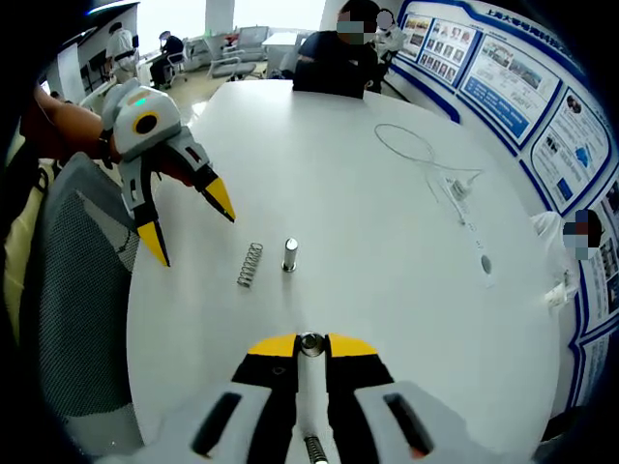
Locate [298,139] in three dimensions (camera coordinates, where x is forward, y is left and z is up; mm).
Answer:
(363, 29, 192)

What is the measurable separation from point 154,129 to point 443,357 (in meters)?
0.436

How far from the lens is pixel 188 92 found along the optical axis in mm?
1948

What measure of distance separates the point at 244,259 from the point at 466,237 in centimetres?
39.1

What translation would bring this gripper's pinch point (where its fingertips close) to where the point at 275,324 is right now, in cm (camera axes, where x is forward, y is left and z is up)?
(7.8, 4.5, -3.1)

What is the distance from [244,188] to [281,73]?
44.32 inches

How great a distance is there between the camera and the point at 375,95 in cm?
59.3

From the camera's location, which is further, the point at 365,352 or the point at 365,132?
the point at 365,132

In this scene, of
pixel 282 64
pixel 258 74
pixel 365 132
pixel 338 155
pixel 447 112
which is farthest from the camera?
pixel 258 74

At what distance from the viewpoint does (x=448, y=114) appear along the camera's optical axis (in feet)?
6.156

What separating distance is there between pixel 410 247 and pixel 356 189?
125mm

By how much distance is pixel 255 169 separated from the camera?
1.009 ft

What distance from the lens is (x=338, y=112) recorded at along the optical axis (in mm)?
454

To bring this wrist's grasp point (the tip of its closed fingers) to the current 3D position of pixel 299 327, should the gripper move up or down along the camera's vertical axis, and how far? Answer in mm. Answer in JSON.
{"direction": "down", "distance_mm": 34}

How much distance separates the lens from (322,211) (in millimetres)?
285

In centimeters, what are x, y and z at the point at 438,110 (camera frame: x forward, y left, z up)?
(201.9, -174.6, 178.2)

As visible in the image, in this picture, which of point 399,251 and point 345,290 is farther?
point 399,251

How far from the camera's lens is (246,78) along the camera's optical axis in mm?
2186

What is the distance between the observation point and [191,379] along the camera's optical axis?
0.153 meters

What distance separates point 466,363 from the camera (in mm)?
198

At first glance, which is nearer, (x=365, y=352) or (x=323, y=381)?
(x=365, y=352)

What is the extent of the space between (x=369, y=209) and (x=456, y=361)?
0.272 m

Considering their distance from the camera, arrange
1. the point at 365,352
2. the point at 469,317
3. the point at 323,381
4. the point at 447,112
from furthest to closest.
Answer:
the point at 447,112, the point at 469,317, the point at 323,381, the point at 365,352

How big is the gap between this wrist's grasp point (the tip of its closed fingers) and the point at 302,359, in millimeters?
93

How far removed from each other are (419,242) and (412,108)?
640 mm

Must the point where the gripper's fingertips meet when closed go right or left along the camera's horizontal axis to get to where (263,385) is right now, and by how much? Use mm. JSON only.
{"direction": "left", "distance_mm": 21}

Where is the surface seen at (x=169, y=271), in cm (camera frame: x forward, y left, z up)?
(20.7, 17.9, -4.1)
